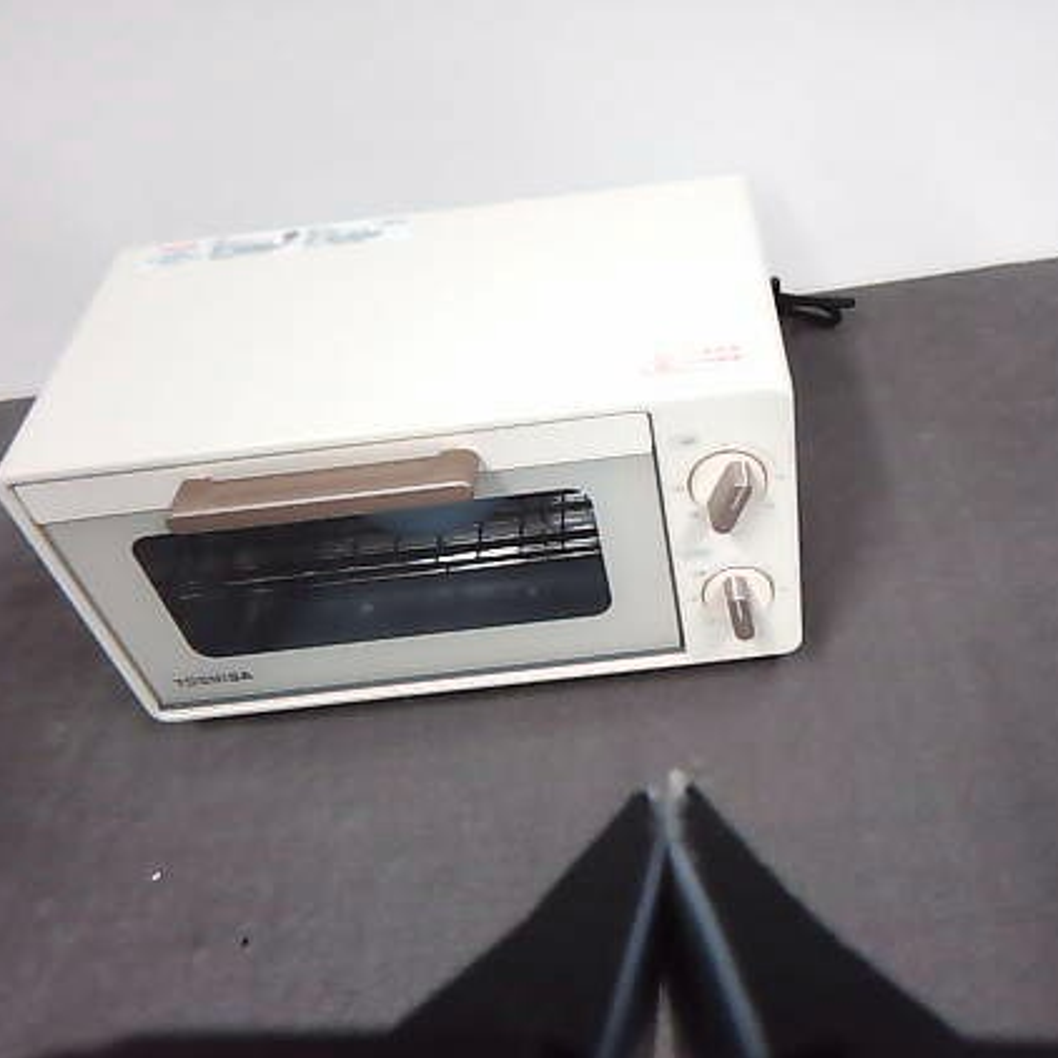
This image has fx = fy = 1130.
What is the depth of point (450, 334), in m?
0.547
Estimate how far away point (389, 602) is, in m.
0.582
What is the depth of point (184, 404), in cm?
52.3
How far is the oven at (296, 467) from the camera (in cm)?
50.4
